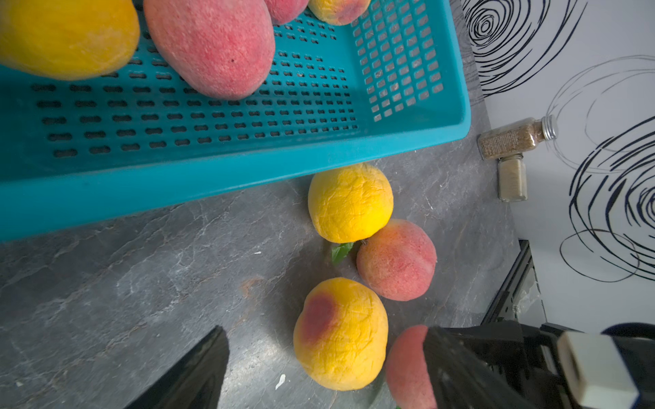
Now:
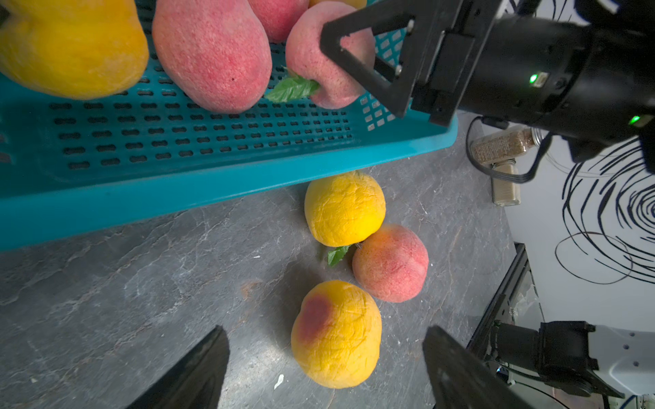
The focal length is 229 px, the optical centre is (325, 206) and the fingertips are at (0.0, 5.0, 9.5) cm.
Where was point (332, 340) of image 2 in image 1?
[337, 341]
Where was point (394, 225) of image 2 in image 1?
[401, 221]
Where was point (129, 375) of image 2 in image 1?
[123, 377]
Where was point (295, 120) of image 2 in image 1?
[299, 108]
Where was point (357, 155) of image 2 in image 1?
[363, 146]
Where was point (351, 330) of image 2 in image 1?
[357, 332]
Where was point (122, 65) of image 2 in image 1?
[109, 41]
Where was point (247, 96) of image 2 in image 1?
[248, 80]
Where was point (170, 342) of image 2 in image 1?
[166, 342]
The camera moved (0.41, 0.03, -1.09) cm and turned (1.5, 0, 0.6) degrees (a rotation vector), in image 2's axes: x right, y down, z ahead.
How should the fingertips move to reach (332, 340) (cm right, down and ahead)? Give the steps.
Same point in image 1: (337, 341)
Lens distortion: small
Without the rotation = (337, 341) rotated by (-1.5, 0, -0.6) degrees = (339, 349)
Parallax in y = 349 - 340 = 9 px, too small to triangulate
Estimated depth ≈ 16.9 cm
Right of the camera ≈ 0.5 cm
Down from the camera ≈ 9.2 cm
Offset = (right, down, depth) - fingertips = (0.5, 9.2, 16.9) - (0.0, 5.0, 9.5) = (0.5, 4.2, 7.4) cm
Between the fingers? no
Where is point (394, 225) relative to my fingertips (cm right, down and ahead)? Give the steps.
Same point in image 1: (401, 221)
Lens distortion: small
Without the rotation = (401, 221) rotated by (-1.5, 0, -0.6) degrees = (401, 226)
Parallax in x = 401 - 394 = 7 px, too small to triangulate
Estimated depth ≈ 24.8 cm
Right of the camera ≈ 7.5 cm
Down from the camera ≈ 1.9 cm
Offset = (right, down, depth) - fingertips = (7.5, 1.9, 24.8) - (0.0, 5.0, 9.5) = (7.5, -3.1, 15.3) cm
Between the fingers? no
